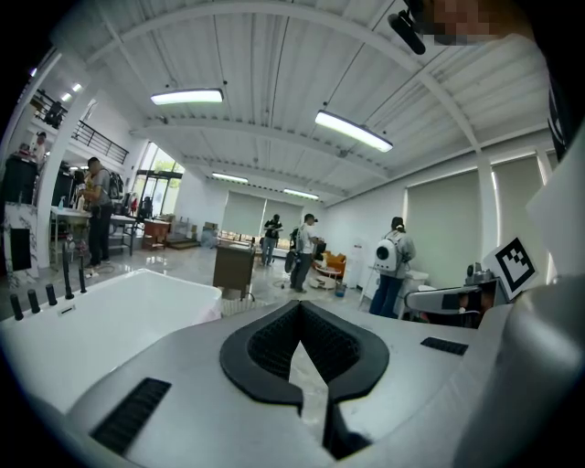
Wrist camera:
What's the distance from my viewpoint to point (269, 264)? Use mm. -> 4510 mm
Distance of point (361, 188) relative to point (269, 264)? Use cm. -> 377.1 cm
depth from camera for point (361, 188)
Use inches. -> 148.7 in
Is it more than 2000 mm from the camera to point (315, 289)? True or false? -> True
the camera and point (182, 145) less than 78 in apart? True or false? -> False
